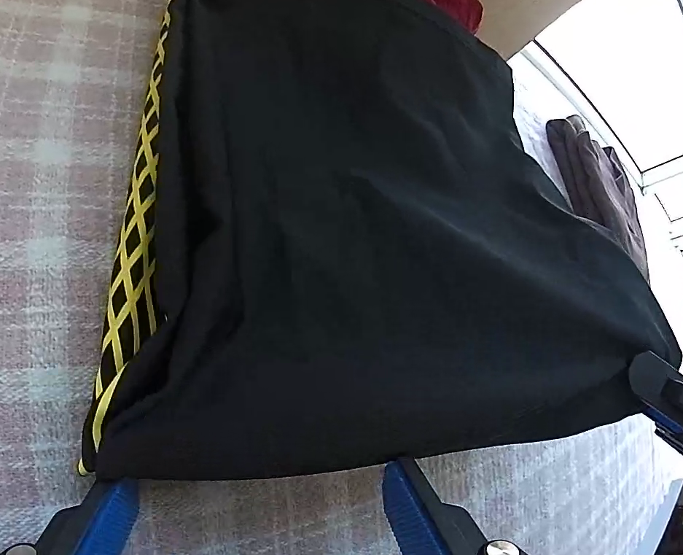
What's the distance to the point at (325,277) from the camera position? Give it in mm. 135 millimeters
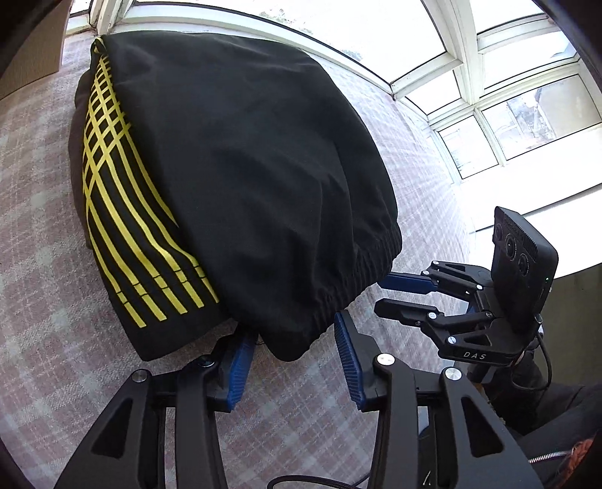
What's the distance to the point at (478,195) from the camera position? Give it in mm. 1158 millimeters
